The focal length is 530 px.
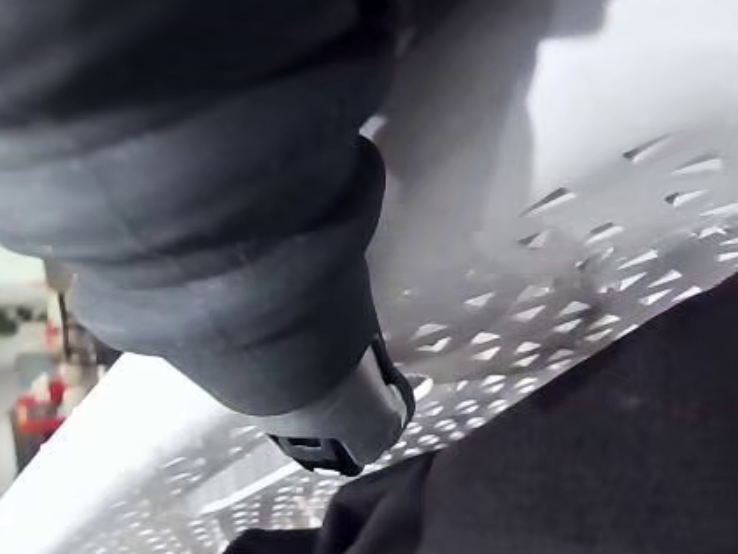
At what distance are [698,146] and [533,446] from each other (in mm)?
62

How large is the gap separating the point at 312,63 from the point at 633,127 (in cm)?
5.0

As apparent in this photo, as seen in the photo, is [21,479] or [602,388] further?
[21,479]

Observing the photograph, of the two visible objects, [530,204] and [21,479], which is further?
[21,479]

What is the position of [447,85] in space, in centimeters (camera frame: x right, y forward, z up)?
(1.0, 7.3, 2.5)

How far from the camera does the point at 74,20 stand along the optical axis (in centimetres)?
4.4

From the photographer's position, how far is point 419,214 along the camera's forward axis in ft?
0.282

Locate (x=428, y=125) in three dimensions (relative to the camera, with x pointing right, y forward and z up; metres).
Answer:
(0.008, 0.077, 0.021)

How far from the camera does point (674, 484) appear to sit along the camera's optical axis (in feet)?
0.300

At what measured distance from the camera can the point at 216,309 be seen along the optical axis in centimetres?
6.8

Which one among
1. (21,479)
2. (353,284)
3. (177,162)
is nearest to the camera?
(177,162)

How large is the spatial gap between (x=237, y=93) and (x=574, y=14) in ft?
0.139

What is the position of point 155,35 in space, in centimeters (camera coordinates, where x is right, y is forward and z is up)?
(-1.8, 4.7, 2.0)

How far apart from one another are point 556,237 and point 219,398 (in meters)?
0.064

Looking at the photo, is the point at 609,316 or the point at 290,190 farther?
the point at 609,316

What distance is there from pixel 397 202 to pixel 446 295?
2.6cm

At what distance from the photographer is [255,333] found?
7.1 centimetres

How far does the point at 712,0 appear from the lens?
2.61 inches

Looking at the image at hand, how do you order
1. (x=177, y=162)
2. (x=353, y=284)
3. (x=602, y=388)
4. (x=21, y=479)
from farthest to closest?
(x=21, y=479)
(x=602, y=388)
(x=353, y=284)
(x=177, y=162)

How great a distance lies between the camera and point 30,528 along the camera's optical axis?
13.5 centimetres

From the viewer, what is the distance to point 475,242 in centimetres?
9.2

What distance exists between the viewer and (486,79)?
0.073 m

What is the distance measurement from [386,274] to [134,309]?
0.139 feet
